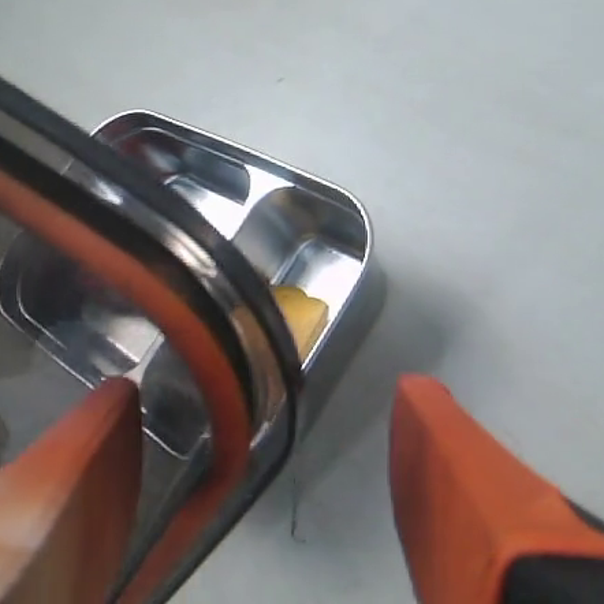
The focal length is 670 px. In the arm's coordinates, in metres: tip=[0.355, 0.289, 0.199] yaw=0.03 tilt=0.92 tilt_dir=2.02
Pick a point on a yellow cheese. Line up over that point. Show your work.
Yellow cheese: at (302, 314)
Spot straight below the gripper: (271, 425)
Offset right in the picture ≈ -0.081 m, after correcting for the viewing angle (in raw pixels, the point is right of the landing spot)
Offset up in the picture ≈ 0.098 m
Picture right, in the arm's axes = (cos(yaw), sin(yaw)) = (cos(0.03), sin(0.03)) = (1.000, 0.030)
Picture up, in the arm's axes = (-sin(yaw), cos(yaw)) = (-0.030, 1.000)
Move = offset right × picture right + offset up × picture up = -0.081 × (1.000, 0.030) + 0.098 × (-0.030, 1.000) = (-0.084, 0.096) m
Goal = tip + move = (0.355, 0.289) + (-0.084, 0.096) = (0.271, 0.385) m
Distance to move = √((-0.084)² + 0.096²) = 0.128 m
Lined up to begin with (within 0.02 m)? 0.128 ≥ 0.02, so no
